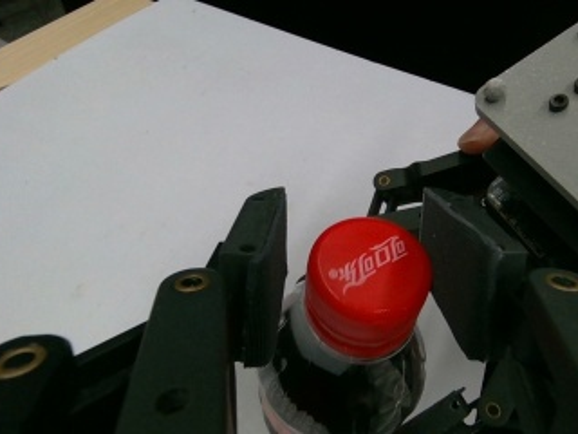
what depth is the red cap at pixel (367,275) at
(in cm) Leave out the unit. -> 10.3
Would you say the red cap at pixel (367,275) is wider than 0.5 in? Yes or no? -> yes
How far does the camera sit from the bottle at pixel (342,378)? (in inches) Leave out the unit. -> 4.7
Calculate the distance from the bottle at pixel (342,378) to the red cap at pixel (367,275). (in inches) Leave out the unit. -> 1.5
